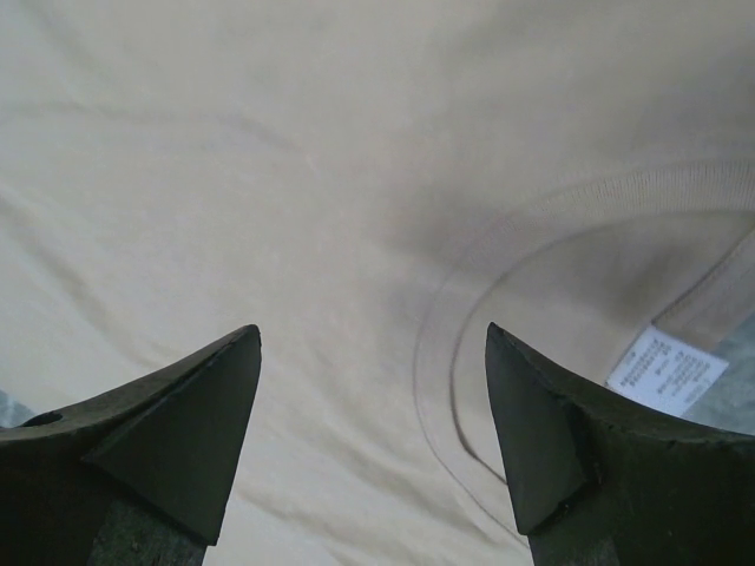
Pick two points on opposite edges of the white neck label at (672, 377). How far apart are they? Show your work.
Real span ≈ 3.4 cm
Edges: (625, 355), (704, 392)
Span in the image = √((704 − 625)² + (392 − 355)²) = 87 px
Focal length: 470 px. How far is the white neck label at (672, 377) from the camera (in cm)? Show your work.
Distance = focal length × real span / span in the image = 470 × 3.4 / 87 = 18.4 cm
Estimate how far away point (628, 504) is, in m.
0.061
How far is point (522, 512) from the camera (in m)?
0.107
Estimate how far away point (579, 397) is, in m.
0.087
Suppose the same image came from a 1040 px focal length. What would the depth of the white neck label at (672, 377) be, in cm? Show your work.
Distance = focal length × real span / span in the image = 1040 × 3.4 / 87 = 40.6 cm
